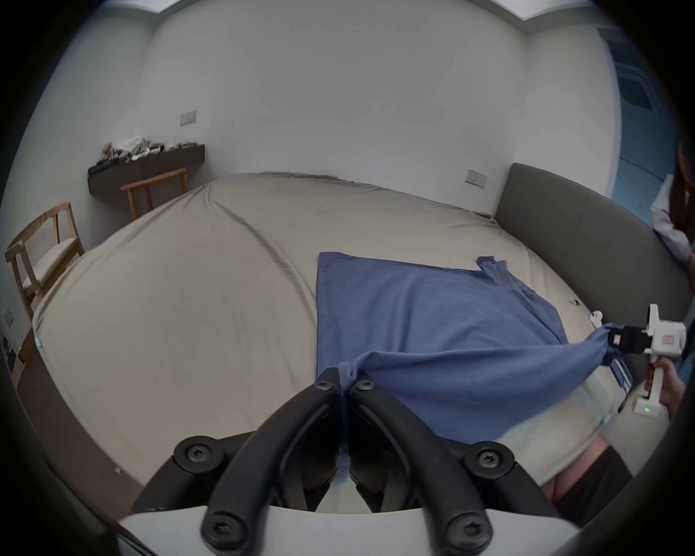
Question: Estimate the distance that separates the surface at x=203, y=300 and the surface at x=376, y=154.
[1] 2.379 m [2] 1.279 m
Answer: 2

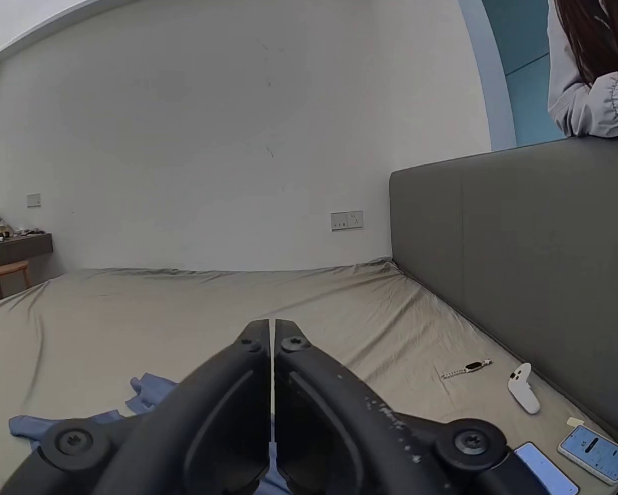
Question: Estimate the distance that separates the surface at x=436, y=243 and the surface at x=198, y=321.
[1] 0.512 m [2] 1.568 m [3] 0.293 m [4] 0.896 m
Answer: 4

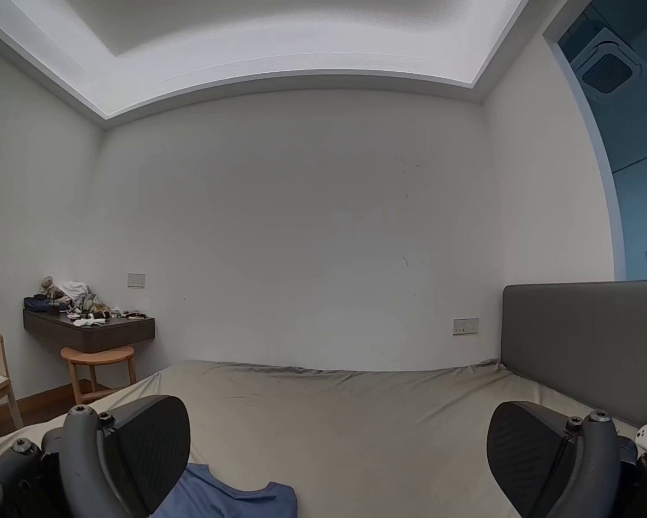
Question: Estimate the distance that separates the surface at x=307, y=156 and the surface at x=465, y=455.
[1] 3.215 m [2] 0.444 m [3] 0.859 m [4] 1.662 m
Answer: 4

